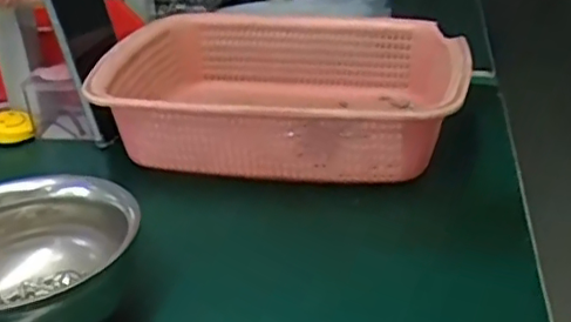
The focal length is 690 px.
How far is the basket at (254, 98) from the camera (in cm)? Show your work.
Endpoints: (82, 91), (465, 101)
Real size: about 33.0 cm
Apparent size = sqrt((465 - 82)^2 + (101 - 91)^2) = 383 px
Distance from the camera = focal length * real size / apparent size = 690 * 33.0 / 383 = 59.5 cm
